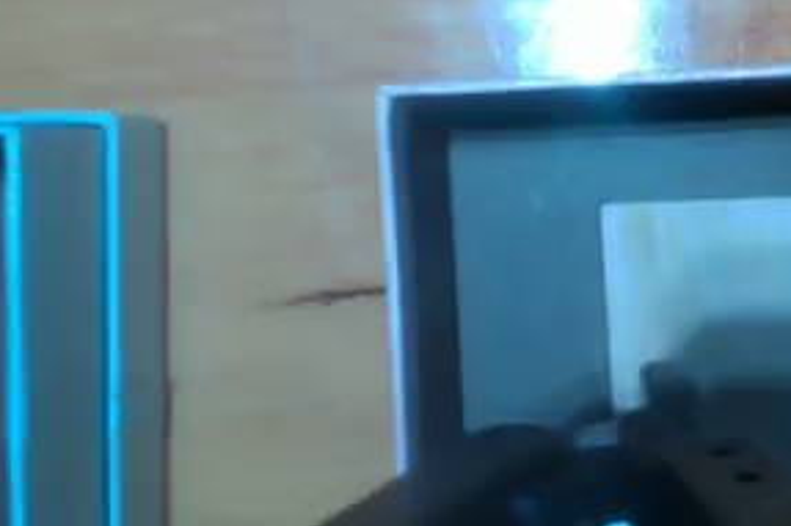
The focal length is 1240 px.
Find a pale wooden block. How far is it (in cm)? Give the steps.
Location: (737, 274)
Opposite edges: (733, 203), (743, 379)
Size in the image = sqrt((743 - 733)**2 + (379 - 203)**2) = 176 px
Physical size ~ 5.1 cm
Depth = focal length * physical size / size in the image = 1240 * 5.1 / 176 = 35.9 cm
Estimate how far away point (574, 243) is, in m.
0.364
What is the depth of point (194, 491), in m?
0.369
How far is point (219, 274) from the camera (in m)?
0.375
